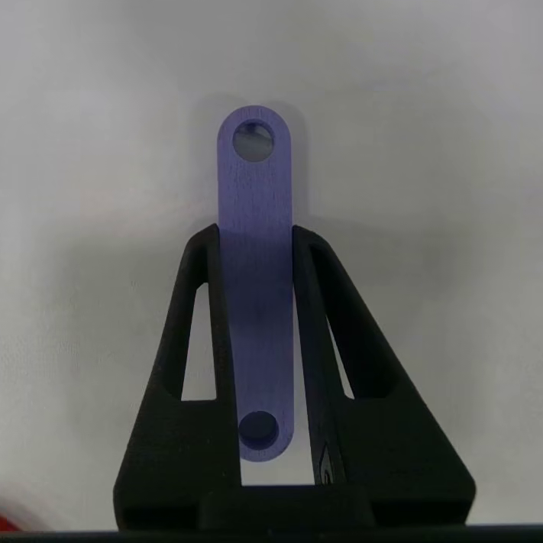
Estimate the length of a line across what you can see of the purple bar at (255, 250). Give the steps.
Actual size ≈ 8.3 cm
Edges: (253, 106), (259, 460)
Size in the image = √((259 - 253)² + (460 - 106)²) = 354 px
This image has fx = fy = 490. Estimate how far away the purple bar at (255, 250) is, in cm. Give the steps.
Distance from the camera = focal length × actual size / size in the image = 490 × 8.3 / 354 = 11.5 cm
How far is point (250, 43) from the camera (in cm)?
12.0
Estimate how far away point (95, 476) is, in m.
0.13
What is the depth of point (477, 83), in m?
0.12
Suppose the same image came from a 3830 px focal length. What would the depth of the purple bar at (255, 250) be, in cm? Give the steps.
Distance from the camera = focal length × actual size / size in the image = 3830 × 8.3 / 354 = 89.8 cm
